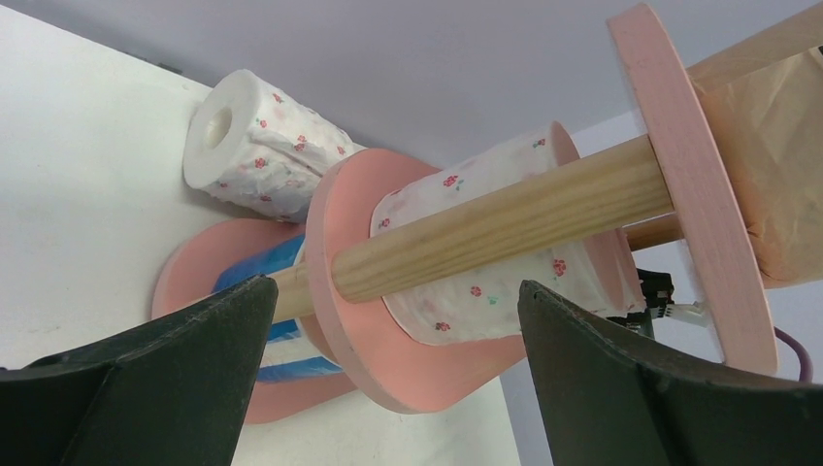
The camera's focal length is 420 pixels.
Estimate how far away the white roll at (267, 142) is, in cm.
36.4
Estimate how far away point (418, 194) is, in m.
0.240
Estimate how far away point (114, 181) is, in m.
0.328
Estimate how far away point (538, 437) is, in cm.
77.6
